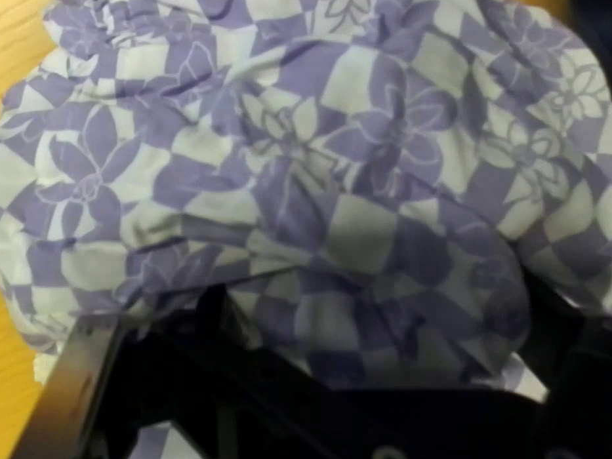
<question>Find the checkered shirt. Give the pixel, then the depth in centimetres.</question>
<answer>(384, 145), 12 cm</answer>
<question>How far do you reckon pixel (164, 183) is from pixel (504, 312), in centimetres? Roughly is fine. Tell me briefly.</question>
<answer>~9 cm</answer>
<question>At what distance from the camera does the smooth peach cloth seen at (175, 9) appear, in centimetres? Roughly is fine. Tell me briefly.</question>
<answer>I can't spot any smooth peach cloth.</answer>
